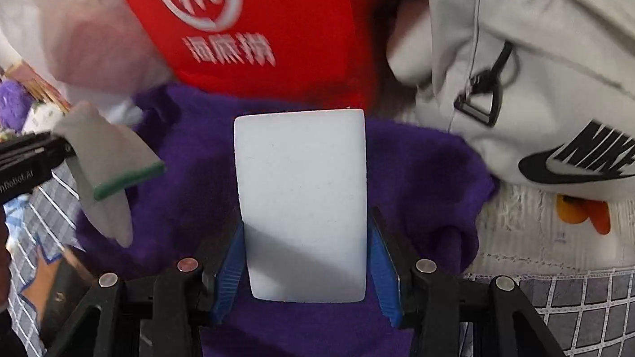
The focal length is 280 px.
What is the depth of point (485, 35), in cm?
13.7
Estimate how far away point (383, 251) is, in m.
0.085
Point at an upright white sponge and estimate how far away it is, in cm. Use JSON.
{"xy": [302, 200], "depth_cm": 10.2}
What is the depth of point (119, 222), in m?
0.169
